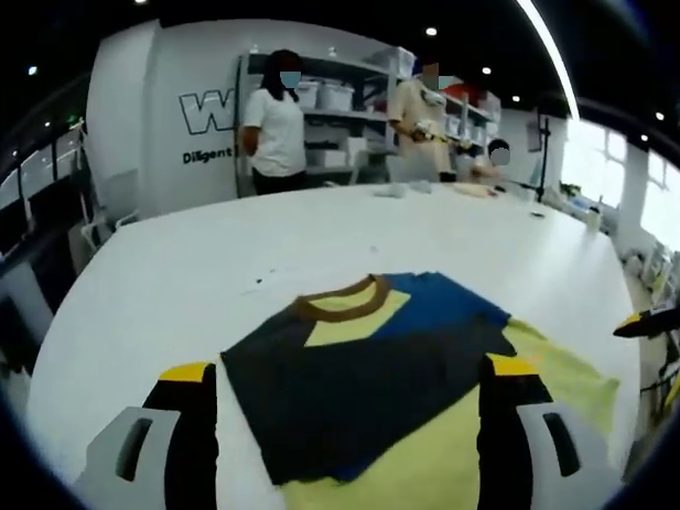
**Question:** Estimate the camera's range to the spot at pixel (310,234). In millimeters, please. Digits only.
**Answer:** 520

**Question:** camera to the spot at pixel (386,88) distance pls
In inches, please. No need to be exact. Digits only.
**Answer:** 94

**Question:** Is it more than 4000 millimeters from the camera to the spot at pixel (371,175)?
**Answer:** no

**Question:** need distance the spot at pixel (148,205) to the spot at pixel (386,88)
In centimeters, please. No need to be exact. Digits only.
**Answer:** 304

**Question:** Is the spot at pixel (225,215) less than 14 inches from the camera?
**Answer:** no

